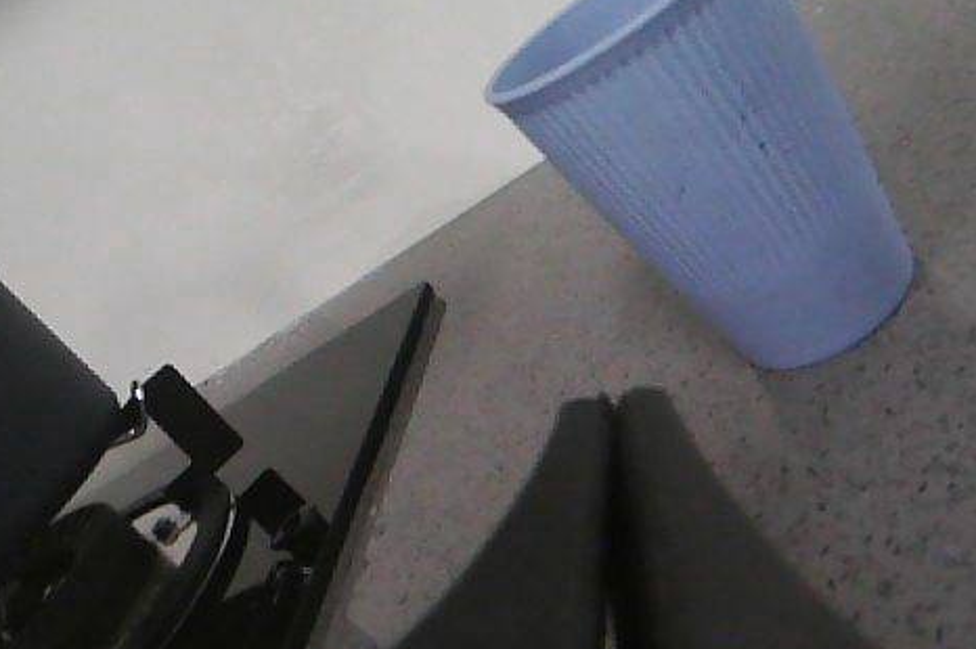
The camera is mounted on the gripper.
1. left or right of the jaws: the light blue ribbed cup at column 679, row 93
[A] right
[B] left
A
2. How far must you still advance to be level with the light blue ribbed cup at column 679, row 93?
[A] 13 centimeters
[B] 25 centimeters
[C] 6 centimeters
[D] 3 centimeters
A
